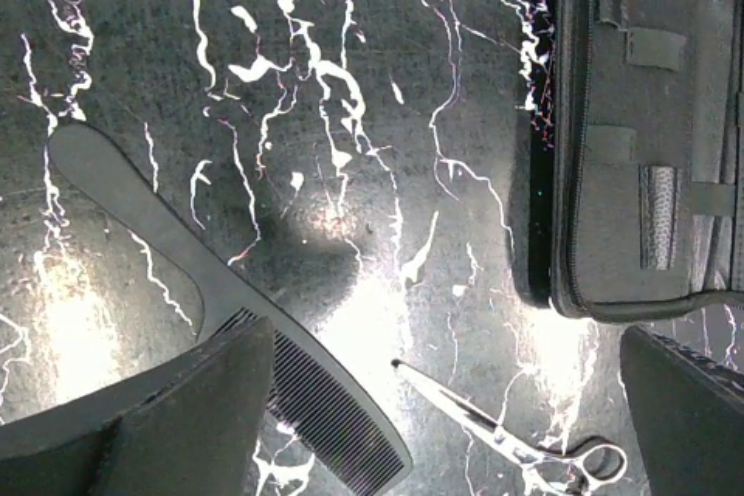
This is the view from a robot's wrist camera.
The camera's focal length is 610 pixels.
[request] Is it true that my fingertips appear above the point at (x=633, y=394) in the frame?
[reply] yep
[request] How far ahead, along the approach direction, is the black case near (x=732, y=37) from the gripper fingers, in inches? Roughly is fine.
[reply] about 9 in
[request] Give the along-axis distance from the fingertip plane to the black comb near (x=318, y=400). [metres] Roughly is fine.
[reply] about 0.04 m
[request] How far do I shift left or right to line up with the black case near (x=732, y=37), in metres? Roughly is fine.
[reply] 0.15 m to the right
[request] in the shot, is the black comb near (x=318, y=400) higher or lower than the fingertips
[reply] lower
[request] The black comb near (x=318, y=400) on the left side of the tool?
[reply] yep
